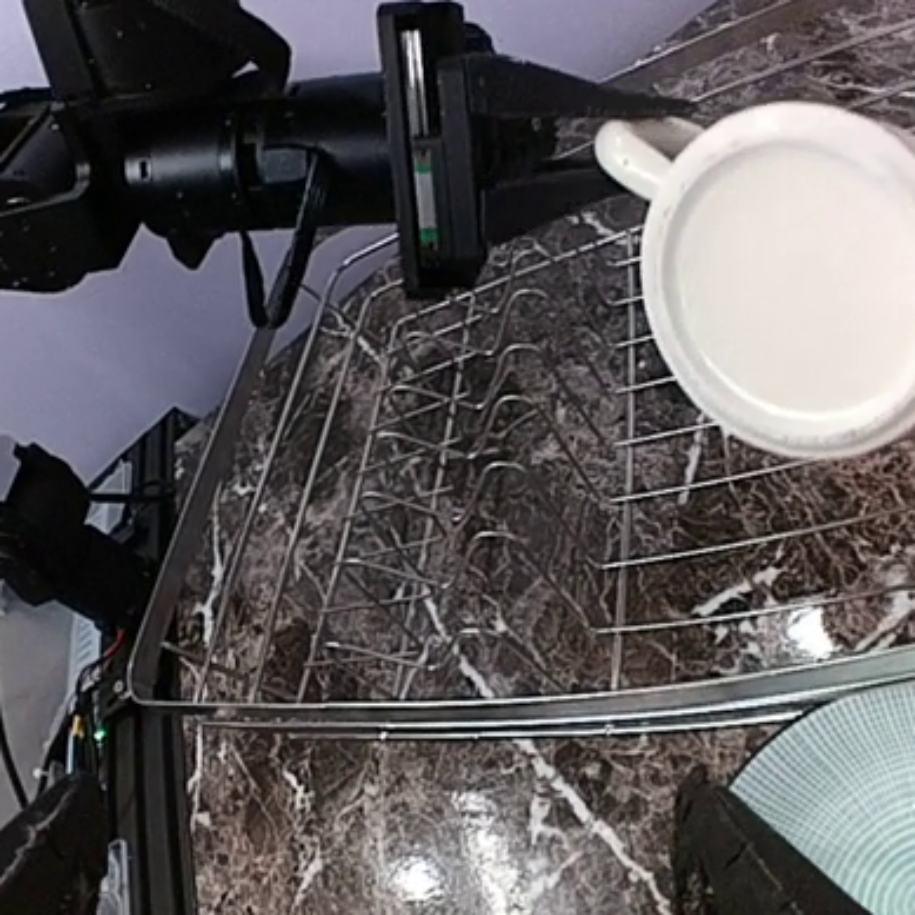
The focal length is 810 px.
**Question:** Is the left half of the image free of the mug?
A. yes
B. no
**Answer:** A. yes

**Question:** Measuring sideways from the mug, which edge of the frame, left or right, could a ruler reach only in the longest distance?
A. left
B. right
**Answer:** A. left

